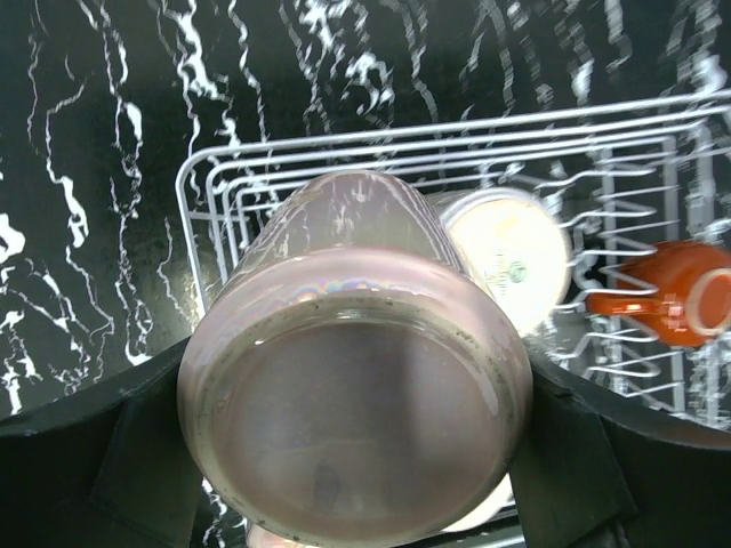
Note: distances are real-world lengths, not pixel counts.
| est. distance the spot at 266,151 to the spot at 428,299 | 29.6 cm |
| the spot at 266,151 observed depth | 35.0 cm |
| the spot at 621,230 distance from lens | 40.6 cm |
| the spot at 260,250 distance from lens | 11.2 cm |
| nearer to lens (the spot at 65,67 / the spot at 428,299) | The spot at 428,299 |
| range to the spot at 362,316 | 8.9 cm |
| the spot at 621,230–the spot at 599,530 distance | 39.1 cm |
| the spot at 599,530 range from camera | 7.8 cm |
